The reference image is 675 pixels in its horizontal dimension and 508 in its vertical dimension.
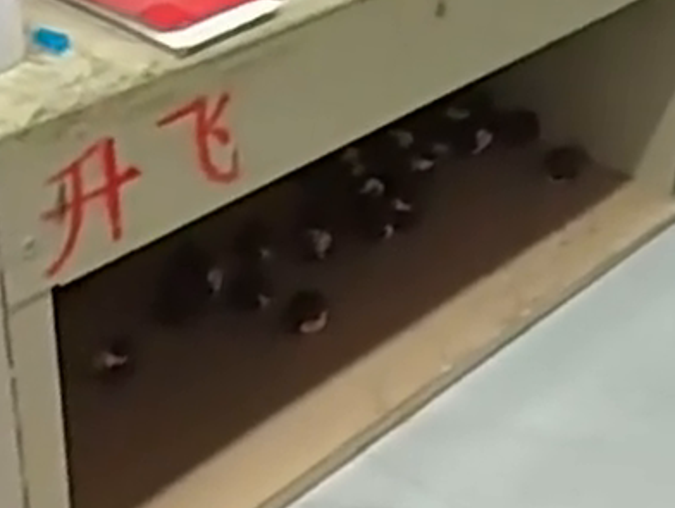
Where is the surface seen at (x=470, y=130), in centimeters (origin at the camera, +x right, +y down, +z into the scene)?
(10.3, -9.6, 96.8)

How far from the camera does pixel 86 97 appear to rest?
0.45m

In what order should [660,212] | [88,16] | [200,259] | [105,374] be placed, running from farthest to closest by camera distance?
[660,212]
[200,259]
[105,374]
[88,16]

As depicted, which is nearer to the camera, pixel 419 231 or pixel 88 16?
pixel 88 16

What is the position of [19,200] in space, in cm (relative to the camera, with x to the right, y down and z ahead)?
(-11.2, -1.9, 44.5)

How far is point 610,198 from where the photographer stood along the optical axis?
91.4 cm

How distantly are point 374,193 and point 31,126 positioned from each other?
0.46 meters

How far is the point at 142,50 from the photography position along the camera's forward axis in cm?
47.8

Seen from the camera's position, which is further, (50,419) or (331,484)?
(331,484)

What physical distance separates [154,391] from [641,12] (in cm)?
43.1

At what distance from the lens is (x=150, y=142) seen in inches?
18.90

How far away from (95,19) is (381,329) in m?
0.35

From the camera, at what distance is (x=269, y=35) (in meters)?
0.50

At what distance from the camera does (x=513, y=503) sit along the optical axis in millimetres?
676

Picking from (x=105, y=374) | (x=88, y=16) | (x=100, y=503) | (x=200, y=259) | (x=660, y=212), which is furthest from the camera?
(x=660, y=212)

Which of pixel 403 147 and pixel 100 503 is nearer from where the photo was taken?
pixel 100 503

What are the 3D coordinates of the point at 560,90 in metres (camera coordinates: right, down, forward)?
(0.173, -0.127, 0.974)

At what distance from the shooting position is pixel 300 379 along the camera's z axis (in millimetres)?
756

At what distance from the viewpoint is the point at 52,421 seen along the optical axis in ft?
1.66

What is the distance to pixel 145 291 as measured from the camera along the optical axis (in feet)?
2.52

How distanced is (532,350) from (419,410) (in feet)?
0.29

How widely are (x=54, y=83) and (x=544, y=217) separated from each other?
0.50m

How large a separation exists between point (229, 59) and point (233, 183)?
2.26 inches
